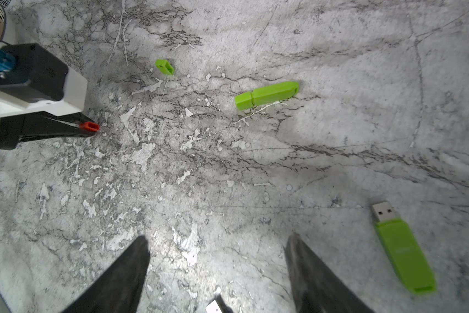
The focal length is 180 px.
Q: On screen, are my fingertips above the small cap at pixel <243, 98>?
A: no
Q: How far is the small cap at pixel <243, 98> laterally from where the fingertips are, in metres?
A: right by 0.025 m
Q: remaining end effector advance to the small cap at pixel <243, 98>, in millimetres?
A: approx. 126 mm
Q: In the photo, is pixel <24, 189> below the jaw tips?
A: no
